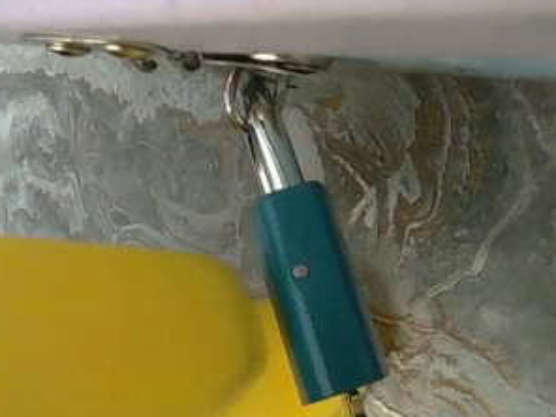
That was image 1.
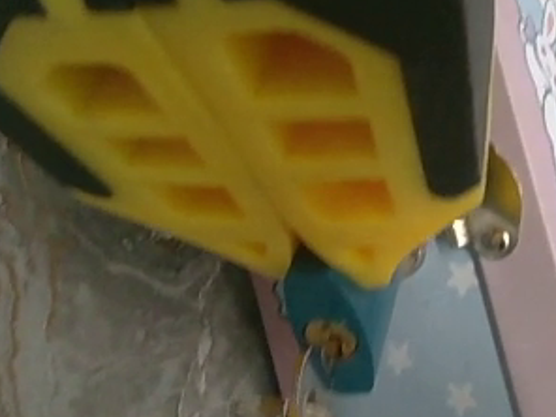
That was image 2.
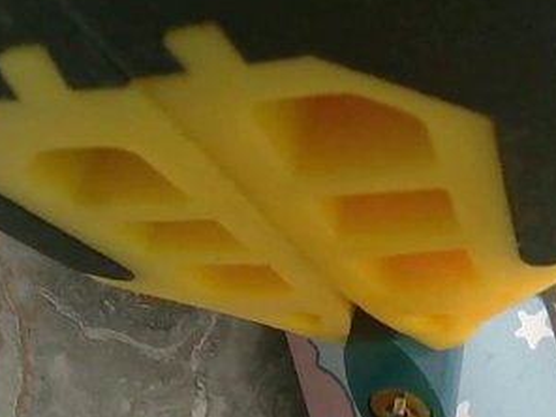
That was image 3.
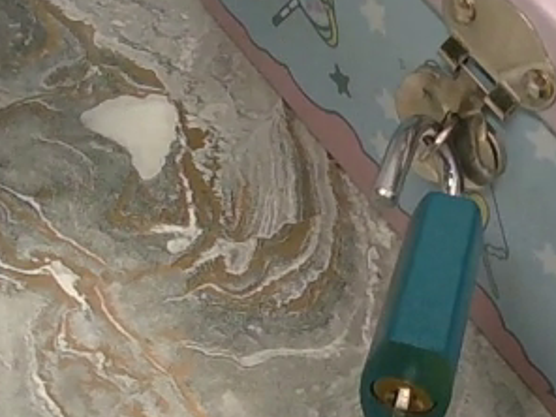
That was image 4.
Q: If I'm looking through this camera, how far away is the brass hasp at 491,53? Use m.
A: around 0.101 m
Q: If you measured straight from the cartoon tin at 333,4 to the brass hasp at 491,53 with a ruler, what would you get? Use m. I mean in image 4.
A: around 0.039 m
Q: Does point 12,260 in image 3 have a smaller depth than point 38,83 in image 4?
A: yes
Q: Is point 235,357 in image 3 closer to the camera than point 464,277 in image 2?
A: no
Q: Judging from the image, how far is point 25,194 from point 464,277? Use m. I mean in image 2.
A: around 0.087 m
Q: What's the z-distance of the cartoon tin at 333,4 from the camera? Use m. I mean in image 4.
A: around 0.131 m
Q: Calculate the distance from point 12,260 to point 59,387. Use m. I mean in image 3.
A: around 0.025 m
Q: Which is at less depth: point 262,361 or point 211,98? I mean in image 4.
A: point 262,361
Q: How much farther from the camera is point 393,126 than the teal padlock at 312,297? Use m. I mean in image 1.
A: around 0.036 m
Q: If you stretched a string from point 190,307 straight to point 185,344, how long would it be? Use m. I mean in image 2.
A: around 0.009 m
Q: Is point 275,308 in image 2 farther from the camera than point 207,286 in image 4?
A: yes
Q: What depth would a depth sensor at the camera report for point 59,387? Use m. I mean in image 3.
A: around 0.140 m
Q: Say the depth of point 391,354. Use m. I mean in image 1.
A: around 0.135 m
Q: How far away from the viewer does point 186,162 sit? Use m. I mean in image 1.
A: around 0.200 m
